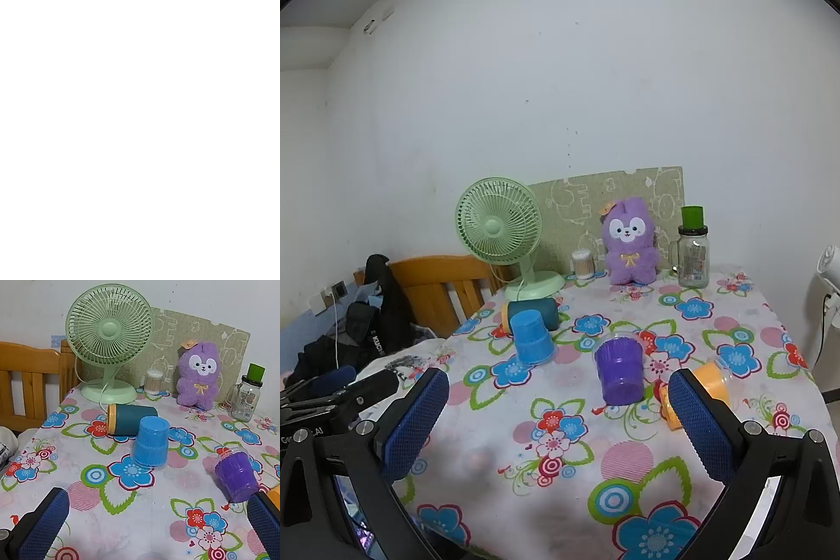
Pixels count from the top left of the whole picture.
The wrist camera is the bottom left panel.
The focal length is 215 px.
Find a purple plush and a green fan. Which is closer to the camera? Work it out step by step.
Purple plush: at (198, 375), depth ≈ 64.7 cm
Green fan: at (110, 338), depth ≈ 47.0 cm
Comparison: 47.0 < 64.7
Closer to the camera: green fan
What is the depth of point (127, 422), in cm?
45.1
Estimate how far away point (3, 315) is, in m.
0.580
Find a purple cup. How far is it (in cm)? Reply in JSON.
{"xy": [237, 475], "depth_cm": 34.3}
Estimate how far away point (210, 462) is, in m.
0.445
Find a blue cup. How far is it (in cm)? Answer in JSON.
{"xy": [150, 442], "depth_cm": 37.2}
